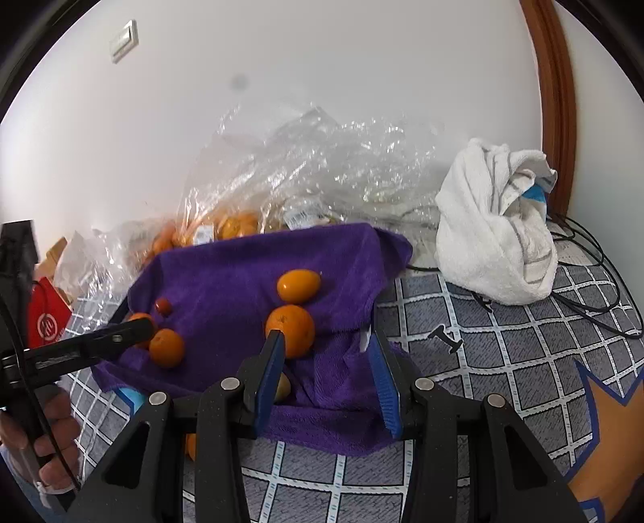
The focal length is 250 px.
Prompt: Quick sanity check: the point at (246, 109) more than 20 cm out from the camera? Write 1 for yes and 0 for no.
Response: 1

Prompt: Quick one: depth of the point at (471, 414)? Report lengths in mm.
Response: approx. 63 mm

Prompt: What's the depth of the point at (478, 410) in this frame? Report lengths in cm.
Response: approx. 6.4 cm

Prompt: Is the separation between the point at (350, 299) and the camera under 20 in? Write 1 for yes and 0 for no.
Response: 1

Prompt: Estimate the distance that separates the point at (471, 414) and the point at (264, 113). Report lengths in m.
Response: approx. 0.445 m

